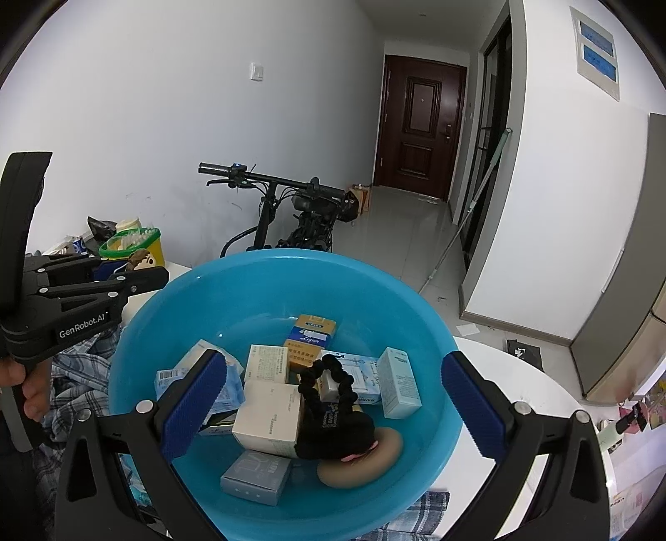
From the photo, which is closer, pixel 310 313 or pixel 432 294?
pixel 310 313

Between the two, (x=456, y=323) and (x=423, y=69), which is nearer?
(x=456, y=323)

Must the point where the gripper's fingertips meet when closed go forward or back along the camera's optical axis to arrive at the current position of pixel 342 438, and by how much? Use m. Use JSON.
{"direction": "forward", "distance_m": 0.048}

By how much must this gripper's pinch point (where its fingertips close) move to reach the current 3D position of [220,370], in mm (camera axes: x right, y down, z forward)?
(-50, 4, -30)

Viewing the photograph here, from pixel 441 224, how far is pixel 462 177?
672 millimetres

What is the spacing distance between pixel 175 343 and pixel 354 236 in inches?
86.93

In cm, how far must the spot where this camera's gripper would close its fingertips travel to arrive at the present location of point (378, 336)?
20.0

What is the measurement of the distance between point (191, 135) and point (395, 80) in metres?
3.491

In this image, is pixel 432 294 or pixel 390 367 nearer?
pixel 390 367

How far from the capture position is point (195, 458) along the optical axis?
17.1 cm

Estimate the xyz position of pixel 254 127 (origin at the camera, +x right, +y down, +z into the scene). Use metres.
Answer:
(-0.390, -0.748, 1.069)

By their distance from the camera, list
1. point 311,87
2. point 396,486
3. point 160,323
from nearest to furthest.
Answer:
point 396,486, point 160,323, point 311,87

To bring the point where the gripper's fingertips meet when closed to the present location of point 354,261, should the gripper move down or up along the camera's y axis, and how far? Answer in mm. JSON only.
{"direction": "up", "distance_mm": 59}

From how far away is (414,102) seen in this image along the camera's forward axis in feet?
9.680

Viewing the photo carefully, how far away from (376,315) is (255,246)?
0.654m

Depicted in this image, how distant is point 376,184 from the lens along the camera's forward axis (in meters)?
3.903

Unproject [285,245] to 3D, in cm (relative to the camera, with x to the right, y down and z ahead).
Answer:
(-21.1, -14.7, 112.5)

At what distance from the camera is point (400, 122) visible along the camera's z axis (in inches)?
126.27

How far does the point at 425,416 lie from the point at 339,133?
7.835 ft

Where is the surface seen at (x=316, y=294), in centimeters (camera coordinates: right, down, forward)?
(-2.3, 2.3, 36.0)

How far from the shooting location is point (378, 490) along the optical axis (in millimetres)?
131

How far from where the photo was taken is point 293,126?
4.546 feet

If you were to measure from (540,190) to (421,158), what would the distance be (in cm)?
284.3

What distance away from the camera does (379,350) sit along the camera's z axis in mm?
313

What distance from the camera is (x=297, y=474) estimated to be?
0.628 ft

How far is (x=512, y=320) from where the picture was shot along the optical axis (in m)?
1.342

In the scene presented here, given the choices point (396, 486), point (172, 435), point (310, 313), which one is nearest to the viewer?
point (172, 435)
